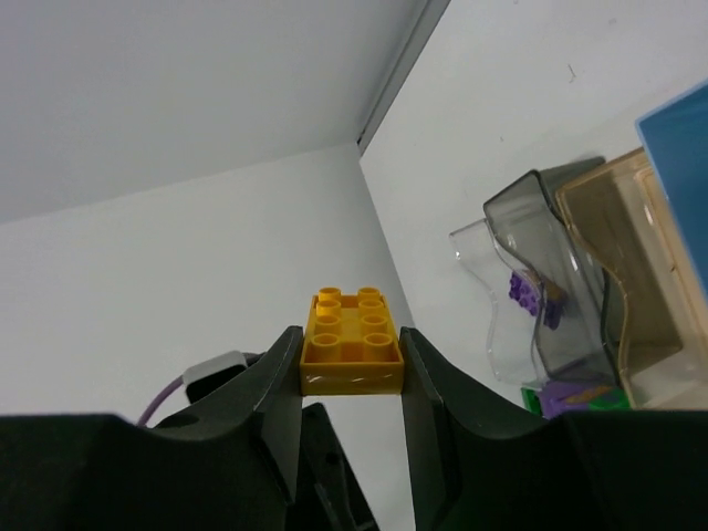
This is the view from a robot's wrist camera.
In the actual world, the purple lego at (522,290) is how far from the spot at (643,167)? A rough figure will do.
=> 17 cm
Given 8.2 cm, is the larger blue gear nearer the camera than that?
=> not in view
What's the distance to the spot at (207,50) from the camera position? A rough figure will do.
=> 50 cm
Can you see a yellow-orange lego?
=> yes
